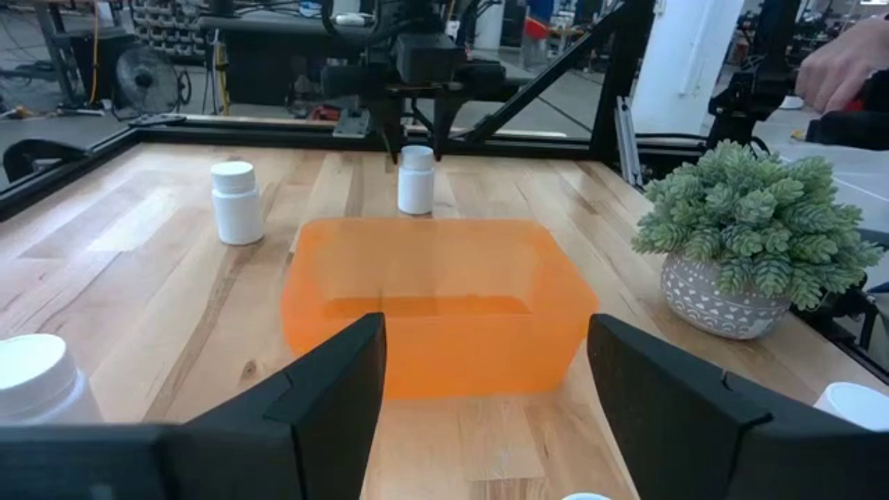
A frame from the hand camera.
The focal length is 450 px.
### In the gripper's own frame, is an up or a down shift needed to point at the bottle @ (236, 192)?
Down.

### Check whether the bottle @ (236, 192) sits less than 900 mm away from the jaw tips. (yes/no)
Yes.

